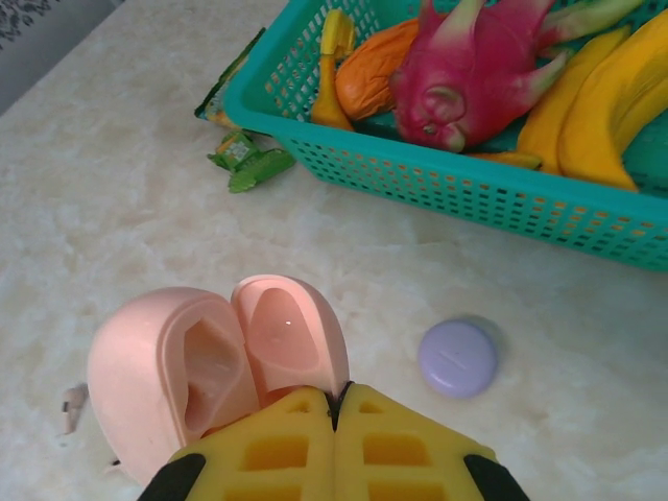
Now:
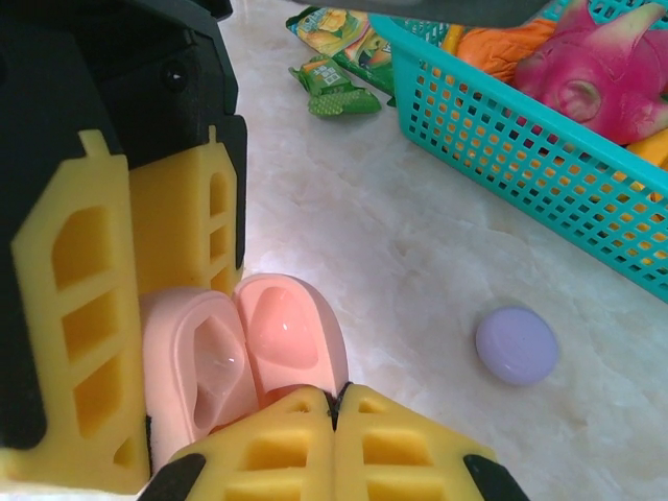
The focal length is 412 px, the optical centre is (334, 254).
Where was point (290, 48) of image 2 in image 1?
[208, 133]
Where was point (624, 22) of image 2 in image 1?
[457, 15]
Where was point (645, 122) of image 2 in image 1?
[522, 94]
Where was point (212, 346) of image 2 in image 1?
moved
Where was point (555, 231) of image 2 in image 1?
[485, 224]
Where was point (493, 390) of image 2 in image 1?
[448, 408]
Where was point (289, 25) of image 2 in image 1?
[198, 114]
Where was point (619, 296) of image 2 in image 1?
[562, 269]
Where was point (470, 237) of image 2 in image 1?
[400, 259]
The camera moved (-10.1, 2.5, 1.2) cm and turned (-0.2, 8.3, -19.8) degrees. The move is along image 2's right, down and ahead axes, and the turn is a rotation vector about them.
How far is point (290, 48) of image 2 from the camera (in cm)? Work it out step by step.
Match in image 1: (208, 133)
Lens distortion: small
Corrected for the turn = (208, 133) rotated by (0.2, -8.3, 19.8) degrees = (193, 78)
Disparity in x = 193 − 290 = -97 px
Pixels from centre = 193 − 334 = -141 px
Depth = (focal length × move right − pixels from centre × move ahead) ÷ disparity = (412 × (-10.1) − (-141) × 1.2) ÷ (-97) = (-4161.2 − (-169.2)) ÷ (-97) = -3992 ÷ (-97) = 41.2 cm
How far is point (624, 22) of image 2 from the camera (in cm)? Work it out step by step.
Match in image 1: (457, 15)
Lens distortion: small
Corrected for the turn = (457, 15) rotated by (0.2, -8.3, 19.8) degrees = (465, 67)
Disparity in x = 465 − 624 = -159 px
Pixels from centre = 465 − 334 = 131 px
Depth = (focal length × move right − pixels from centre × move ahead) ÷ disparity = (412 × (-10.1) − 131 × 1.2) ÷ (-159) = (-4161.2 − 157.2) ÷ (-159) = -4318.4 ÷ (-159) = 27.2 cm
